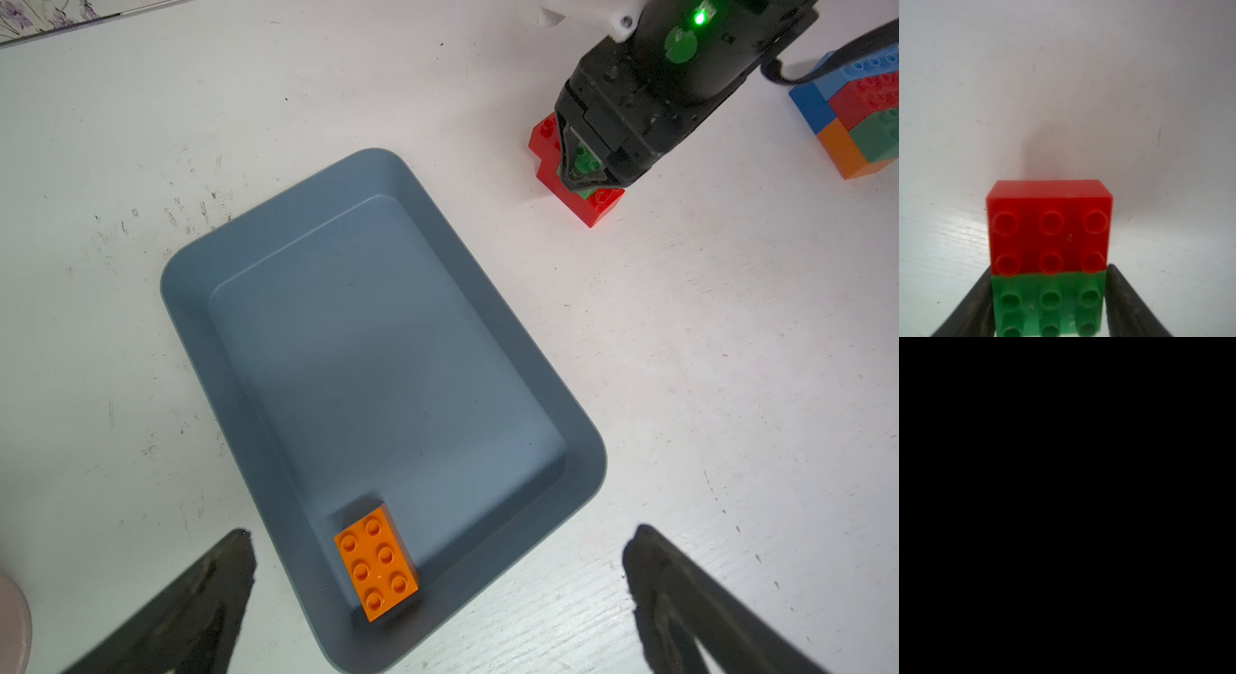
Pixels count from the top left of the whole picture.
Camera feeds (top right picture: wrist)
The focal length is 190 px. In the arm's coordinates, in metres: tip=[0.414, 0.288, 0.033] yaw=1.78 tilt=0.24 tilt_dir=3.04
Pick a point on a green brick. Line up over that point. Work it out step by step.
Green brick: pixel (1048, 303)
Going straight down, the gripper lands at: (1050, 274)
Error right in the image ≈ -0.003 m
Error up in the image ≈ 0.007 m (as if seen from straight overhead; perspective puts the point's pixel below the landing spot)
Image right, in the arm's axes = (cos(yaw), sin(yaw)) = (cos(1.78), sin(1.78)) = (-0.208, 0.978)
Image up, in the arm's axes = (-sin(yaw), cos(yaw)) = (-0.978, -0.208)
Move = error right * image right + error up * image up = -0.003 * (-0.208, 0.978) + 0.007 * (-0.978, -0.208) = (-0.006, -0.004) m
Goal = tip + move = (0.414, 0.288) + (-0.006, -0.004) = (0.408, 0.284) m
Length of the move = sqrt((-0.006)^2 + (-0.004)^2) = 0.007 m
Lined up already (within 0.02 m)? 0.007 < 0.02, so yes
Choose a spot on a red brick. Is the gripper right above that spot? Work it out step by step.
Red brick: pixel (1050, 233)
Going straight down, the gripper lands at: (1050, 274)
Error right in the image ≈ -0.002 m
Error up in the image ≈ 0.035 m
Image right, in the arm's axes = (cos(yaw), sin(yaw)) = (cos(1.78), sin(1.78)) = (-0.208, 0.978)
Image up, in the arm's axes = (-sin(yaw), cos(yaw)) = (-0.978, -0.208)
Move = error right * image right + error up * image up = -0.002 * (-0.208, 0.978) + 0.035 * (-0.978, -0.208) = (-0.034, -0.009) m
Goal = tip + move = (0.414, 0.288) + (-0.034, -0.009) = (0.380, 0.279) m
Length of the move = sqrt((-0.034)^2 + (-0.009)^2) = 0.035 m
Lined up (within 0.02 m)? 0.035 >= 0.02, so no
